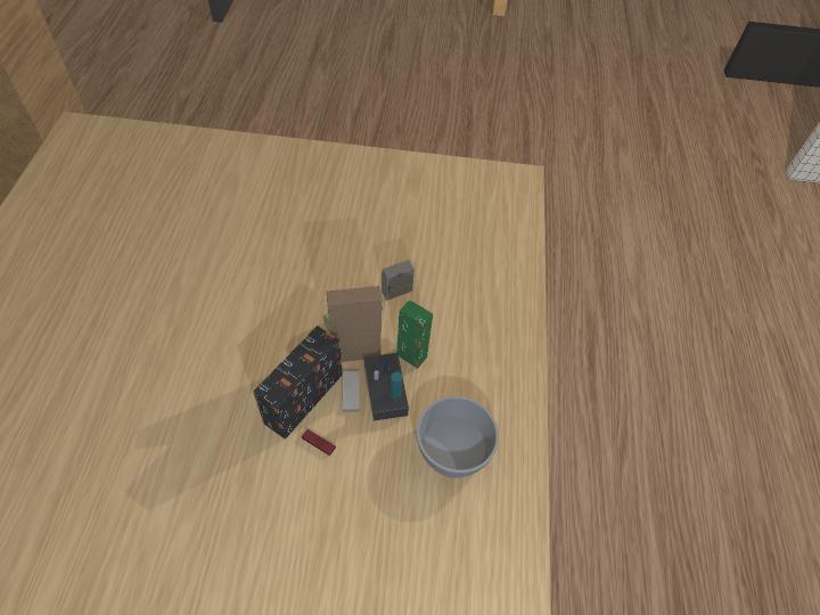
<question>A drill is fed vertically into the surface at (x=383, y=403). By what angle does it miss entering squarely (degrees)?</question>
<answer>0°.</answer>
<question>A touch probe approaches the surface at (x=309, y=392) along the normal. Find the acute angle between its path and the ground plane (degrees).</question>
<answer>0°.</answer>
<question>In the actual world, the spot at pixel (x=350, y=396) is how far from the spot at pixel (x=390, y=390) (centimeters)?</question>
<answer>7.2 cm.</answer>
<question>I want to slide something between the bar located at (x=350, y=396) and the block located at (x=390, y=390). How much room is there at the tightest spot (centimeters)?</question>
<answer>1.1 cm.</answer>
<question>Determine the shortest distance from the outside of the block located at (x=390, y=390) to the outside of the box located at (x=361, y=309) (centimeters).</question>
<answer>1.2 cm.</answer>
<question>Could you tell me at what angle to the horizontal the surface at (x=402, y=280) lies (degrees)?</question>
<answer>90°.</answer>
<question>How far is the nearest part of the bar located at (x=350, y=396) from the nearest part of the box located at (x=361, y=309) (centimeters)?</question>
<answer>2.4 cm.</answer>
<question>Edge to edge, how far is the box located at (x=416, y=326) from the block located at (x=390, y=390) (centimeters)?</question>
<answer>0.9 cm.</answer>
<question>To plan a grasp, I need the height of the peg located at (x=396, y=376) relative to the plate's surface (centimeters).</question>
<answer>6.2 cm.</answer>
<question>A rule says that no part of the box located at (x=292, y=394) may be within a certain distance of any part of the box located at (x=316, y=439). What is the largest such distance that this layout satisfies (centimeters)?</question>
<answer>2.0 cm.</answer>
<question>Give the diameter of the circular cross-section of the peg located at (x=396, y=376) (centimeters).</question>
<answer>1.9 cm.</answer>
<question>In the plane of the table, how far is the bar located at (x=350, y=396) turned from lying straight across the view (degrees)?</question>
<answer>87°.</answer>
